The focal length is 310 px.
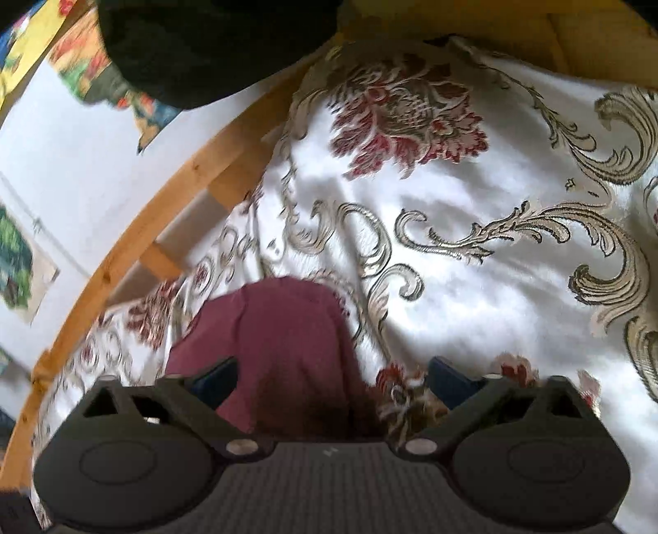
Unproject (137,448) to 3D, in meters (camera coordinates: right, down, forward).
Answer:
(-0.040, 0.033, 0.046)

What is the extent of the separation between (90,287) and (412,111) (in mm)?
619

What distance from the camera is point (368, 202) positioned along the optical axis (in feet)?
0.759

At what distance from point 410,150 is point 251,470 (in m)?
0.239

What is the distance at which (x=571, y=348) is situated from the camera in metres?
0.098

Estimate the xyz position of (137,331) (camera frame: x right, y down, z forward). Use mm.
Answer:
(-353, 83, 465)

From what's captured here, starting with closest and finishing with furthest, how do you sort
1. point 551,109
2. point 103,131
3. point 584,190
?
point 584,190 < point 551,109 < point 103,131

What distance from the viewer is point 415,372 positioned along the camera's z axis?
171 mm

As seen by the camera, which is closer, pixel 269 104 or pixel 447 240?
pixel 447 240

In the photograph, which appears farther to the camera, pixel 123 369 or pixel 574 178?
pixel 123 369

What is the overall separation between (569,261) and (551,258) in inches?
0.44

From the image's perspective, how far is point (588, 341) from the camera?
3.62 inches

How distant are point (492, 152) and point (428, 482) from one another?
0.725ft

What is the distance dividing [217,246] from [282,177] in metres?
0.172

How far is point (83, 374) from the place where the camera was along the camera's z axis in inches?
16.35

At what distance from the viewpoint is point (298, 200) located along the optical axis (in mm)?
312

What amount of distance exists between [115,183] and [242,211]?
289mm

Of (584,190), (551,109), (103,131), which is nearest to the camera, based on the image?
(584,190)

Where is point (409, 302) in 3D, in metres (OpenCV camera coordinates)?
(0.046, 0.010, 0.184)

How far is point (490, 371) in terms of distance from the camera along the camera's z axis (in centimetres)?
13.0

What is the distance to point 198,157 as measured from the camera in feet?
1.378

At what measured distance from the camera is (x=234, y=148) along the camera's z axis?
43.0 centimetres

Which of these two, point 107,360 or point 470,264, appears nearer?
point 470,264
